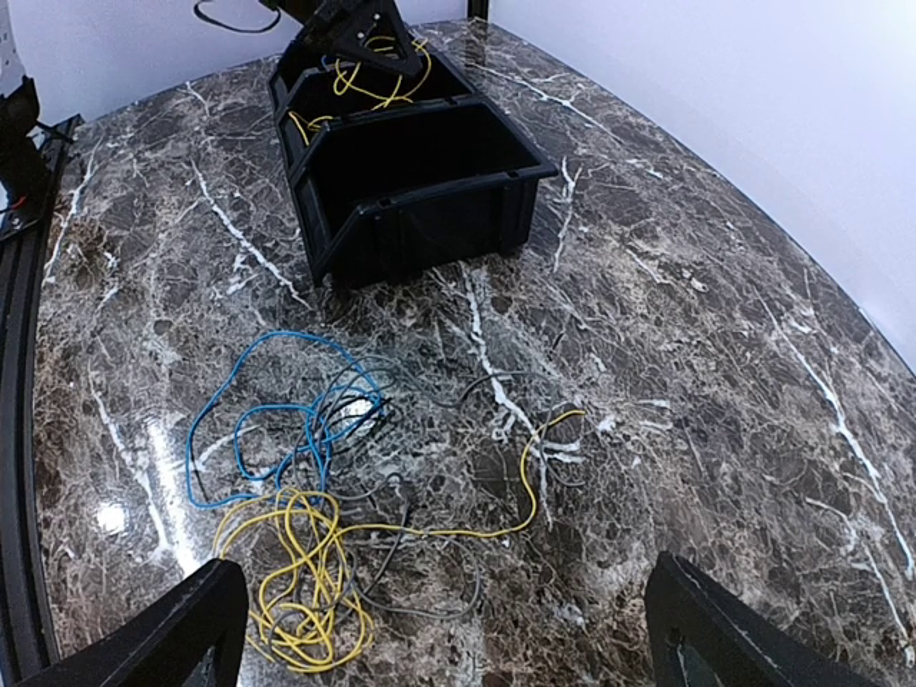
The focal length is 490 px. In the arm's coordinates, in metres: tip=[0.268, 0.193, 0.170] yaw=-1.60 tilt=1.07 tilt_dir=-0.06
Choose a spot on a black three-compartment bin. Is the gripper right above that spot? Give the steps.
Black three-compartment bin: at (421, 201)
Spot straight below the gripper: (431, 629)
Error right in the image ≈ -0.011 m
Error up in the image ≈ 0.235 m
Image right, in the arm's axes = (cos(yaw), sin(yaw)) = (cos(-1.60), sin(-1.60)) = (-0.029, -1.000)
Image up, in the arm's axes = (-sin(yaw), cos(yaw)) = (1.000, -0.029)
Move = error right * image right + error up * image up = -0.011 * (-0.029, -1.000) + 0.235 * (1.000, -0.029) = (0.235, 0.004) m
Goal = tip + move = (0.268, 0.193) + (0.235, 0.004) = (0.503, 0.197) m
Distance to move = sqrt(0.235^2 + 0.004^2) = 0.235 m
Lined up (within 0.02 m)? 0.235 >= 0.02, so no
